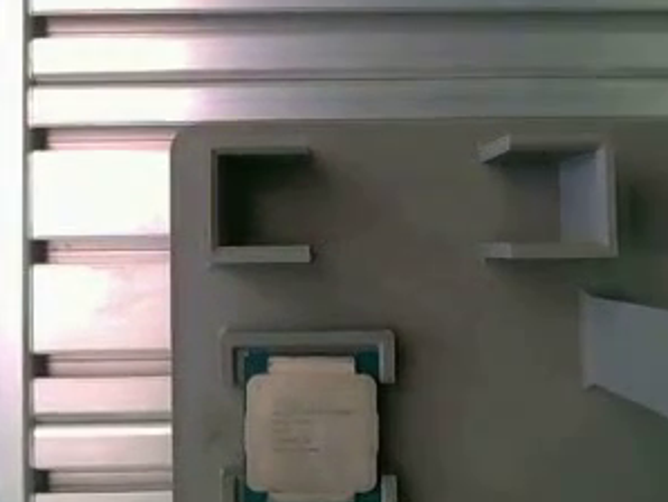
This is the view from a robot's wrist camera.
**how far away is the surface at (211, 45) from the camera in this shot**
Somewhere near 31.2 cm.

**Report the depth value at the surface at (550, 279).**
Approximately 31.2 cm.

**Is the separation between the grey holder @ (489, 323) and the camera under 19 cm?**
no

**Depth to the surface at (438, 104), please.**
Roughly 31.6 cm from the viewpoint.

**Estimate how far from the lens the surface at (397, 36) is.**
About 31.5 cm from the camera.

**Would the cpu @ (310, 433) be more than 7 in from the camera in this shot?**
yes

